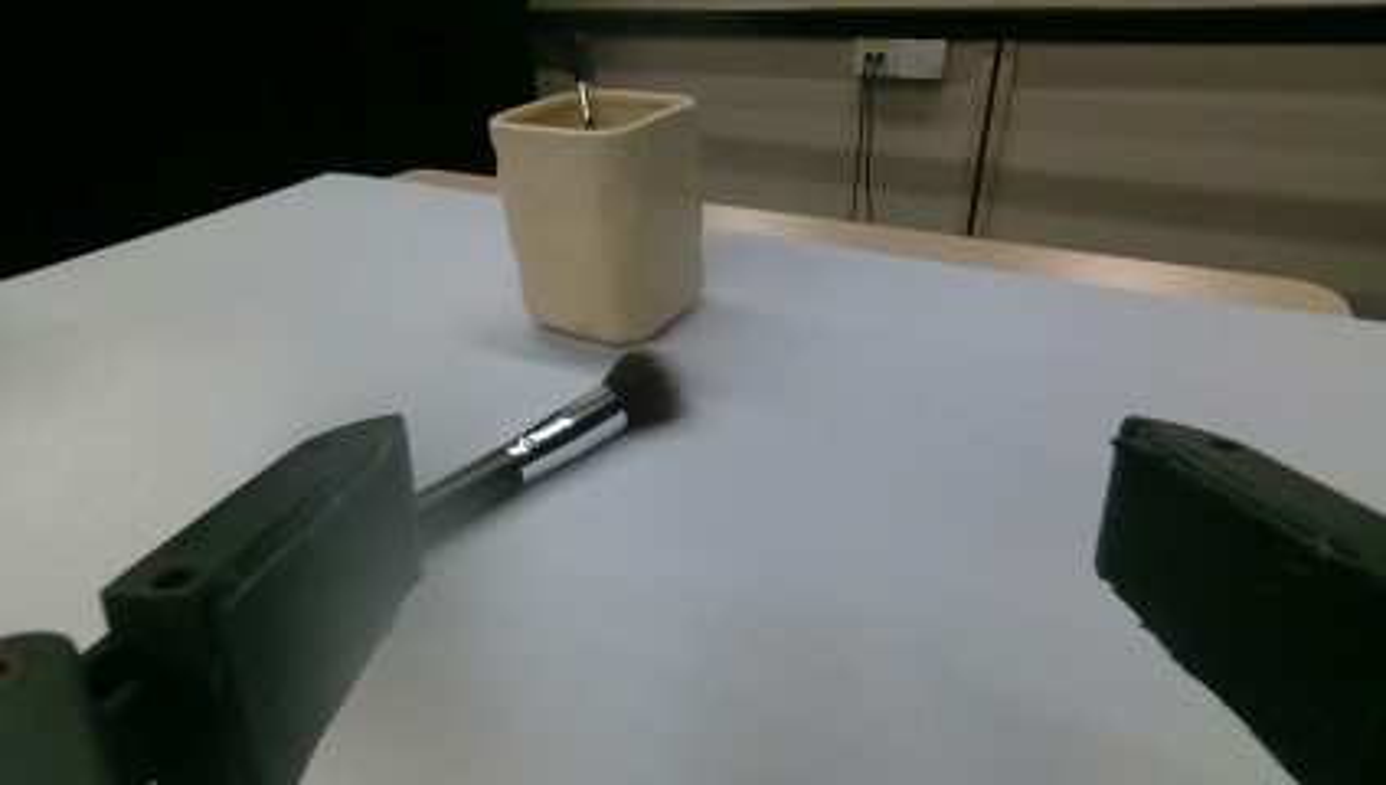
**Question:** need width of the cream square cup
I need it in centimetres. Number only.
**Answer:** 9.6

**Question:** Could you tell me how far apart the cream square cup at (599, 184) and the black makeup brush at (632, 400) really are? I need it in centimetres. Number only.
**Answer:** 9.6

